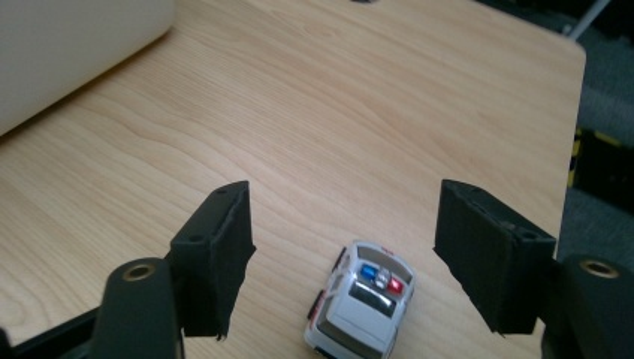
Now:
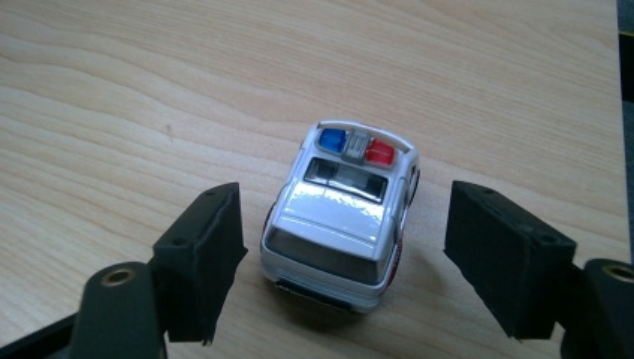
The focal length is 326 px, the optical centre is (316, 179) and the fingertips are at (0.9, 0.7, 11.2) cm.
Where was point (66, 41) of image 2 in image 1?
[175, 124]
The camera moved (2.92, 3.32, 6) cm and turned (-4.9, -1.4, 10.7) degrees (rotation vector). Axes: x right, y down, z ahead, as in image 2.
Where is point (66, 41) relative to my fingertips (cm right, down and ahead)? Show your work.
Same point in image 1: (175, 124)
Lens distortion: small
Without the rotation = (175, 124) rotated by (4.9, 1.4, -10.7) degrees = (172, 123)
Parallax in x = 172 - 66 = 106 px
Pixels from centre = 172 - 316 = -144 px
Depth = (focal length · move right - pixels from centre · move ahead) / parallax = (326 · 2.92 - (-144) · 6) / 106 = (951.92 - (-864)) / 106 = 1815.92 / 106 = 17.1 cm
Right of the camera ≈ -13.2 cm
Down from the camera ≈ -7.4 cm
Offset = (right, down, depth) - fingertips = (-13.2, -7.4, 17.1) - (0.9, 0.7, 11.2) = (-14.1, -8.1, 5.9) cm
Between the fingers? no
